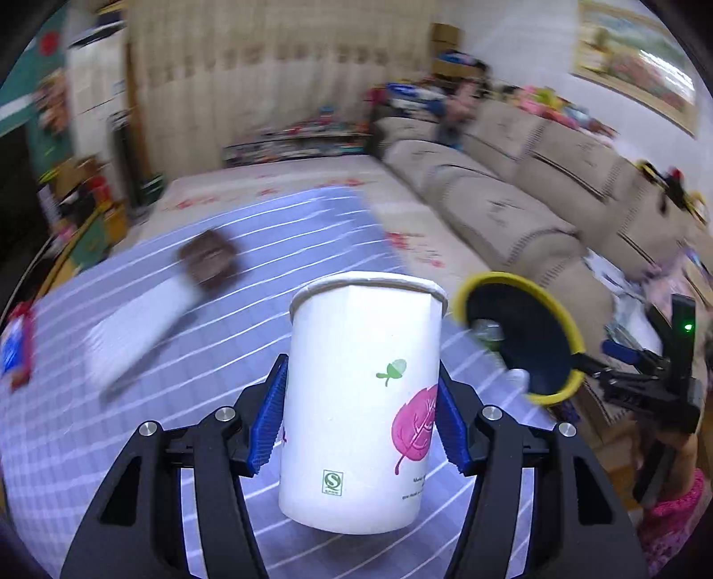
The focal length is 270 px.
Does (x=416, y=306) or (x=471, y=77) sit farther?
(x=471, y=77)

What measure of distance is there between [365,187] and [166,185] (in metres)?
1.89

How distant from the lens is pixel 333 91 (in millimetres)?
2143

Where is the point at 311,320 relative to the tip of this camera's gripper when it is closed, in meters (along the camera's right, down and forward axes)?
(-0.013, -0.026, -0.044)

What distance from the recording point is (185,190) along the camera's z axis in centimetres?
174.1

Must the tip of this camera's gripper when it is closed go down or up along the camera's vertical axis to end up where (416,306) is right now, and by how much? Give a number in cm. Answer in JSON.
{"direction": "up", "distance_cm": 3.1}

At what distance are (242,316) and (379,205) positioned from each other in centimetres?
144.6

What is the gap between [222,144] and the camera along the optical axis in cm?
212.2

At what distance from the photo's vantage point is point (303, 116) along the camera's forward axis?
7.394 ft

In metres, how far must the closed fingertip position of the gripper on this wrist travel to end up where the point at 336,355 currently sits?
0.05

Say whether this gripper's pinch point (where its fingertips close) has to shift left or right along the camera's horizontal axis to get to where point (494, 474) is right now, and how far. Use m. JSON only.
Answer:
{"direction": "right", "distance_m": 0.034}

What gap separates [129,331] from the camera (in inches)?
7.69

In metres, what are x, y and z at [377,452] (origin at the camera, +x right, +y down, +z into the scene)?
(0.007, 0.046, 0.069)

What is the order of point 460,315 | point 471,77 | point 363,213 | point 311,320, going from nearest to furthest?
point 311,320 → point 460,315 → point 363,213 → point 471,77

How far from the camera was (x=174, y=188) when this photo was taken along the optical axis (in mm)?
1790

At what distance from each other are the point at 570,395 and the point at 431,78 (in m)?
2.80

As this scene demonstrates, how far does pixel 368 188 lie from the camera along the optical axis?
173.8 cm

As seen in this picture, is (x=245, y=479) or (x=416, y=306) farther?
(x=245, y=479)

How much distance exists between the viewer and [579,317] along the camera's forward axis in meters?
0.72

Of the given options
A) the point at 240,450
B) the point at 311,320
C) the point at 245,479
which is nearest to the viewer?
the point at 240,450

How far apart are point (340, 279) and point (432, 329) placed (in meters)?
0.04

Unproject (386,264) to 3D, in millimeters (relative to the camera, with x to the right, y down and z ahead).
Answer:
(38, -34, 320)

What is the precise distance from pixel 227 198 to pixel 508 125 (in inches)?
78.71

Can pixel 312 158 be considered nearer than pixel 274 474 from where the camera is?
No

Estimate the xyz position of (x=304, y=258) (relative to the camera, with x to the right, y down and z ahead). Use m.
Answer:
(-0.058, -0.041, 0.319)

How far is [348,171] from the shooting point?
6.380ft

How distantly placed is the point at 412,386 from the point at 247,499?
0.16 m
